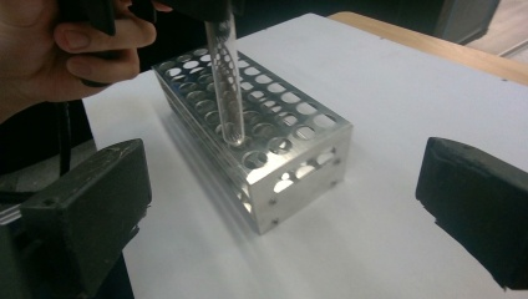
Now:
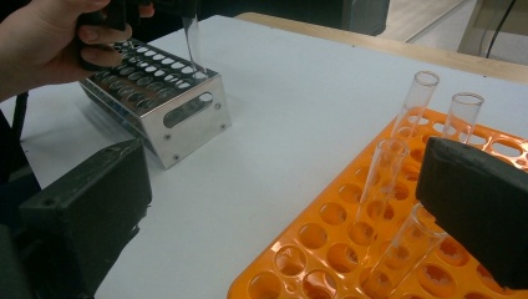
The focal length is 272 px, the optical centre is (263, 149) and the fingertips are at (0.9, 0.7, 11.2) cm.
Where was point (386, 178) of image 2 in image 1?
out of view
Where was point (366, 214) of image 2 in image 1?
out of view
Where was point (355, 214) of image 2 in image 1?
out of view
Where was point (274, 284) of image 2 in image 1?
out of view
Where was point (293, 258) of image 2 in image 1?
out of view
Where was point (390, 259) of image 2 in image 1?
out of view
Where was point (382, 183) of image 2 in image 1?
out of view
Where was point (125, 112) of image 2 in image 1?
[216, 150]
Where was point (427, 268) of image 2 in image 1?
out of view
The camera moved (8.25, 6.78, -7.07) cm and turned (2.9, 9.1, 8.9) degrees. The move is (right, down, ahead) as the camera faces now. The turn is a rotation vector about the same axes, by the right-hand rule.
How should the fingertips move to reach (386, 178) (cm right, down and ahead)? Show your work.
In image 1: out of view, so can't triangulate
Depth by eye ≈ 14.1 cm
Right of the camera = (x - centre x) × depth / focal length = (386 - 263) × 14.1 / 272 = 6.4 cm
Down from the camera = (y - centre y) × depth / focal length = (178 - 149) × 14.1 / 272 = 1.5 cm
From the fingertips = (right, down, depth) - fingertips = (6.4, 1.5, 14.1) - (0.9, 0.7, 11.2) = (5.5, 0.8, 2.9) cm
If I closed now, would that point be between the fingertips? no
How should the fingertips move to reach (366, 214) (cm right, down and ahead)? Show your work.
In image 1: out of view, so can't triangulate
Depth by eye ≈ 16.4 cm
Right of the camera = (x - centre x) × depth / focal length = (366 - 263) × 16.4 / 272 = 6.2 cm
Down from the camera = (y - centre y) × depth / focal length = (214 - 149) × 16.4 / 272 = 3.9 cm
From the fingertips = (right, down, depth) - fingertips = (6.2, 3.9, 16.4) - (0.9, 0.7, 11.2) = (5.3, 3.2, 5.2) cm
If I closed now, would that point be between the fingertips? no
